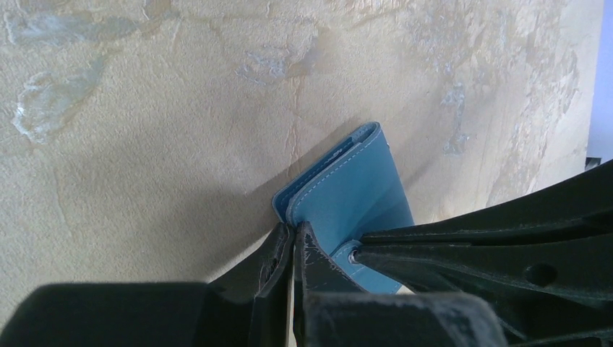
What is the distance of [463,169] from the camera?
261 mm

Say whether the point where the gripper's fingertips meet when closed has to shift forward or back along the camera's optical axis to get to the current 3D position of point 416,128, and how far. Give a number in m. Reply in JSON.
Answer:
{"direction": "forward", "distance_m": 0.062}

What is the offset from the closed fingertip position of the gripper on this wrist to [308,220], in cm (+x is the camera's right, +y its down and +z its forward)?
(0.6, -0.4, 0.2)

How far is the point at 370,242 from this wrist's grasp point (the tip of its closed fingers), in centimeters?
4.2

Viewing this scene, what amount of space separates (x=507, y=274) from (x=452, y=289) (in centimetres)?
3.4

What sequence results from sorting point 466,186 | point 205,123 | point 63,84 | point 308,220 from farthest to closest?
1. point 466,186
2. point 308,220
3. point 205,123
4. point 63,84

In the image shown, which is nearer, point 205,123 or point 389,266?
point 205,123

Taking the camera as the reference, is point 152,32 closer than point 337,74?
Yes

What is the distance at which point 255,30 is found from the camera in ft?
0.428

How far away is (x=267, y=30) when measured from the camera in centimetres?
13.4

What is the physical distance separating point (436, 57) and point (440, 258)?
0.141 meters

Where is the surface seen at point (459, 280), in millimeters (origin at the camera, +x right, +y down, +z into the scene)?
(64, 45, 134)

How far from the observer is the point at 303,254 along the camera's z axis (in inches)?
3.88

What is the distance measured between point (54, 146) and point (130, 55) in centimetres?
3.9

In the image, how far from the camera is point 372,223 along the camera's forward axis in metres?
0.178

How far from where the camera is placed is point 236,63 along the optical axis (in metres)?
0.128

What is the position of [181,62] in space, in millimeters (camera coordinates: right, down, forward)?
(-49, -43, 116)

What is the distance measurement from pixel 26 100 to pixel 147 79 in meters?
0.035

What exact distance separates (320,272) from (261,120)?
80 millimetres

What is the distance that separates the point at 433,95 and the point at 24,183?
0.218 metres

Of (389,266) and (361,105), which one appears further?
(361,105)

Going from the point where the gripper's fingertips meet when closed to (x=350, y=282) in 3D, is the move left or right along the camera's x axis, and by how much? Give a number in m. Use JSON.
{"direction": "right", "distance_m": 0.017}

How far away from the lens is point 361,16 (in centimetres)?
16.2

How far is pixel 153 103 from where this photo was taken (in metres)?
0.113

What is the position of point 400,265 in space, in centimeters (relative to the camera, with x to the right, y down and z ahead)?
(4.2, 4.2, 14.6)

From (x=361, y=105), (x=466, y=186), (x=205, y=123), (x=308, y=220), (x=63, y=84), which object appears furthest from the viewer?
(x=466, y=186)

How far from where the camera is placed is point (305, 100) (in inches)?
5.99
